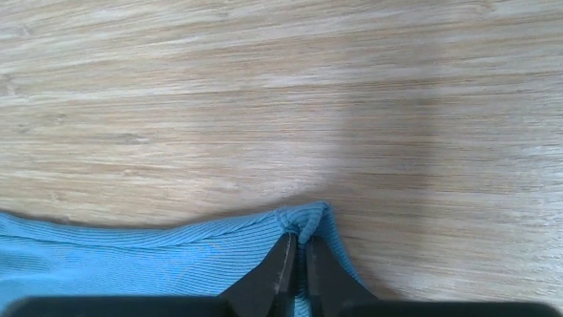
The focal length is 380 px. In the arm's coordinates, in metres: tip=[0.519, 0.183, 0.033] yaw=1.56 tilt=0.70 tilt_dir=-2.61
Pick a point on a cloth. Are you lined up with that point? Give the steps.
Cloth: at (48, 259)
Spot straight below the gripper: (312, 231)
Gap right in the picture ≈ -0.176 m
Gap up in the picture ≈ -0.044 m
Picture right, in the arm's axes = (cos(yaw), sin(yaw)) = (cos(1.56), sin(1.56)) = (0.011, 1.000)
Picture up, in the arm's axes = (-sin(yaw), cos(yaw)) = (-1.000, 0.011)
Move = gap right · picture right + gap up · picture up = -0.176 · (0.011, 1.000) + (-0.044) · (-1.000, 0.011) = (0.042, -0.176) m
Target = tip + move = (0.519, 0.183) + (0.042, -0.176) = (0.561, 0.007) m
Length of the move = √(0.042² + (-0.176)²) = 0.181 m
Lined up (within 0.02 m)? 0.181 ≥ 0.02, so no
